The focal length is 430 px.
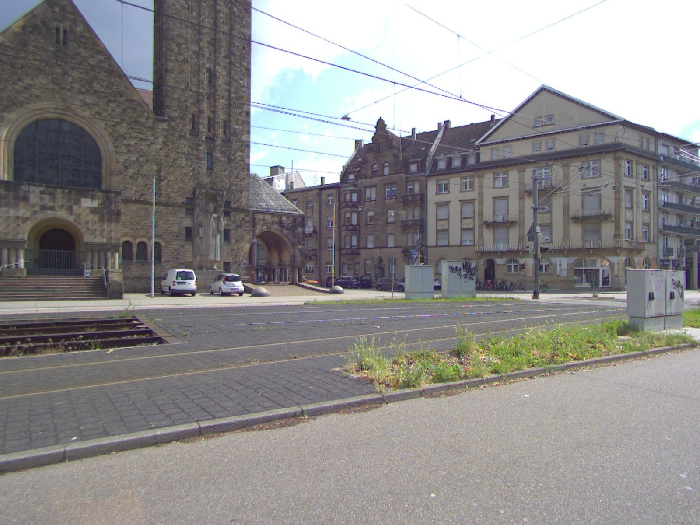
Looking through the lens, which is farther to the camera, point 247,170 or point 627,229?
point 627,229

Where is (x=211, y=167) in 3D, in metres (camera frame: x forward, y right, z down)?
(35.50, -11.59, -7.61)

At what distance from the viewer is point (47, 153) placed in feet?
97.7

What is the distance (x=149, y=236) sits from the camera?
32.8 meters

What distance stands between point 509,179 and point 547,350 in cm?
5349

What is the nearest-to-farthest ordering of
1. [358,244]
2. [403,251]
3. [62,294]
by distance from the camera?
[62,294] → [403,251] → [358,244]

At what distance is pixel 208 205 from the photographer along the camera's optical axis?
1372 inches

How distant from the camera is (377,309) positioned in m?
14.7

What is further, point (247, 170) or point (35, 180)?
point (247, 170)

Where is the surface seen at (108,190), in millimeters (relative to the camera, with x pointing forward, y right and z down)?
(28113, -16104, -4587)

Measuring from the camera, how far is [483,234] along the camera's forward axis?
57.8 m

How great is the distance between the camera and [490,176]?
57475mm

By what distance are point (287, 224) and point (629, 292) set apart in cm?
3159

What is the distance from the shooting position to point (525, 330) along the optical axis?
902 cm

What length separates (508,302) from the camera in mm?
19823

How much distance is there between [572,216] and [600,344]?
49857 millimetres

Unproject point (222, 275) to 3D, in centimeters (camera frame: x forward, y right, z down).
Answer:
(3053, -917, 90)

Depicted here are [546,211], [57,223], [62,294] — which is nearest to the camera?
[62,294]

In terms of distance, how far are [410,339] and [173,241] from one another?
29547 millimetres

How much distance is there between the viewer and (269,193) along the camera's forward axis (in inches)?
1566

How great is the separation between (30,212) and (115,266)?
19.0 ft

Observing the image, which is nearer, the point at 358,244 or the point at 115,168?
the point at 115,168

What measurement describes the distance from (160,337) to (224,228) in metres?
31.3
